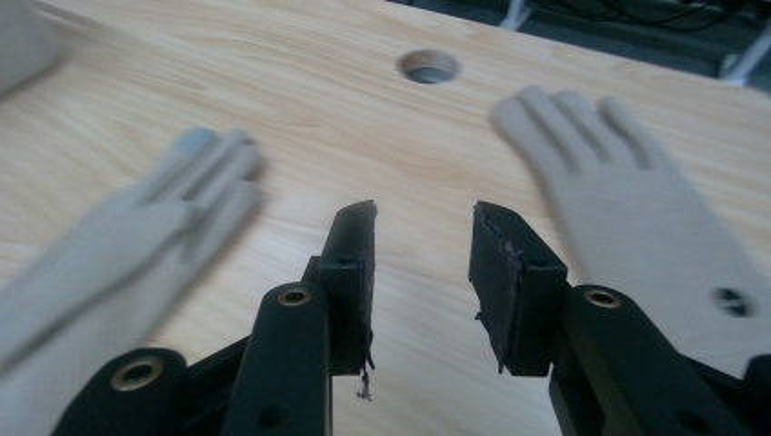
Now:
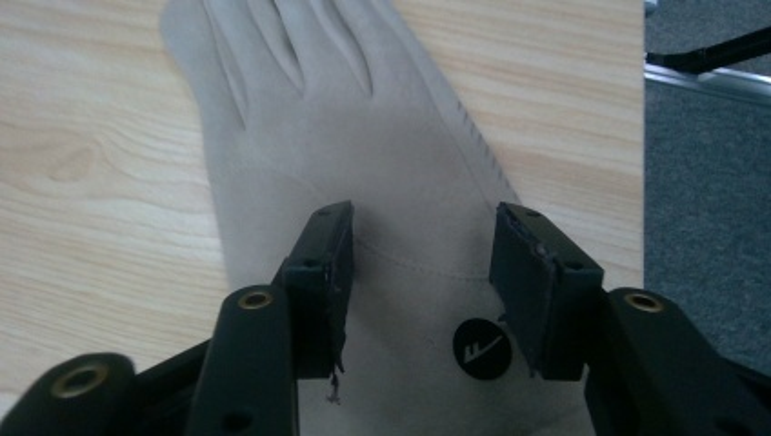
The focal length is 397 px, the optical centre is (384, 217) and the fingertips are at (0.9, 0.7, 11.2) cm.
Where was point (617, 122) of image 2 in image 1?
out of view
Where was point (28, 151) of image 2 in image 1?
[426, 169]
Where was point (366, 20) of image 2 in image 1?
[638, 132]
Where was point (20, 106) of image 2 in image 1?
[414, 144]
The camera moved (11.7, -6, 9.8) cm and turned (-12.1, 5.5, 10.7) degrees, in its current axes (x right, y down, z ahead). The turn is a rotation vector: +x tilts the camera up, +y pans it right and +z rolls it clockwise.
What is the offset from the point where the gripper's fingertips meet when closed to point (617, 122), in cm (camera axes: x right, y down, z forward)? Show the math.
In image 1: out of view, so can't triangulate
Estimated depth ≈ 13.9 cm
Right of the camera = (x − centre x) × depth ÷ focal length = (617 − 384) × 13.9 ÷ 397 = 8.2 cm
Down from the camera = (y − centre y) × depth ÷ focal length = (122 − 217) × 13.9 ÷ 397 = -3.3 cm
Offset = (right, down, depth) − fingertips = (8.2, -3.3, 13.9) − (0.9, 0.7, 11.2) = (7.3, -4.0, 2.7) cm
Between the fingers? no
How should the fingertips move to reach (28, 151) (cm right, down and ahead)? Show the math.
In image 1: (426, 169)
Lens distortion: small
Without the rotation = (426, 169) rotated by (12.1, -5.5, -10.7) degrees = (371, 77)
Shift in x = 371 − 28 = 343 px
Pixels from centre = 371 − 384 = -13 px
Depth = (focal length × move right − pixels from centre × move ahead) ÷ shift = (397 × 11.7 − (-13) × 9.8) ÷ 343 = (4644.9 − (-127.4)) ÷ 343 = 4772.3 ÷ 343 = 13.9 cm
Right of the camera = (x − centre x) × depth ÷ focal length = (28 − 384) × 13.9 ÷ 397 = -12.5 cm
Down from the camera = (y − centre y) × depth ÷ focal length = (151 − 217) × 13.9 ÷ 397 = -2.3 cm
Offset = (right, down, depth) − fingertips = (-12.5, -2.3, 13.9) − (0.9, 0.7, 11.2) = (-13.4, -3.0, 2.7) cm
Between the fingers? no
